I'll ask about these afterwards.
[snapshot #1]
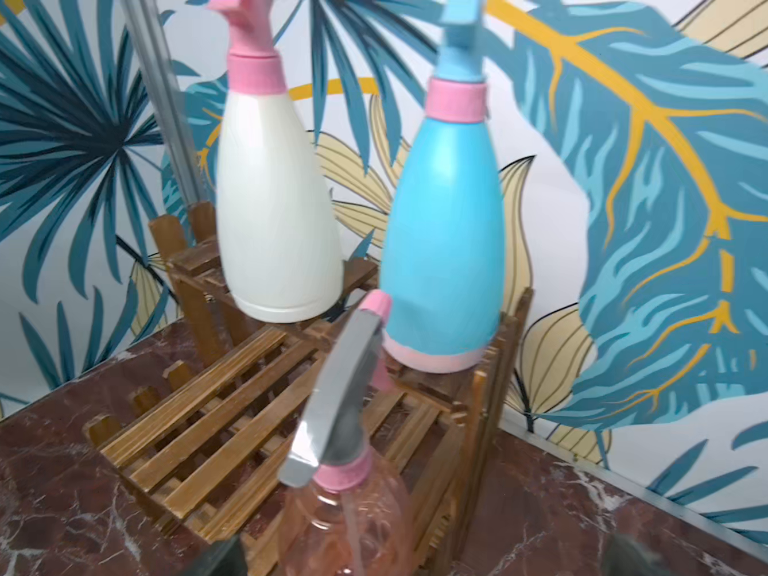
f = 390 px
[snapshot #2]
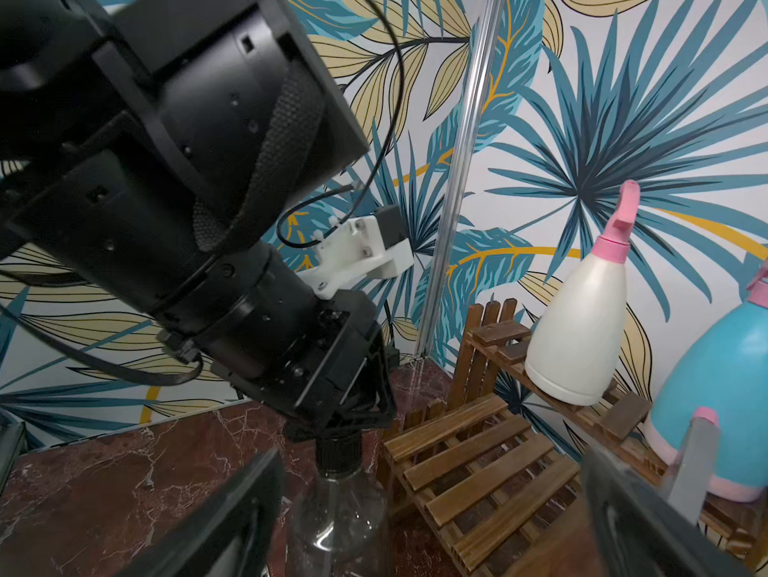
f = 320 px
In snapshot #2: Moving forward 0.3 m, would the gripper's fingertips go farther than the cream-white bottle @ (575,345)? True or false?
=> True
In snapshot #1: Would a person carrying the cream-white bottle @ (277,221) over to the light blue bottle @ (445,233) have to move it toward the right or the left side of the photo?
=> Right
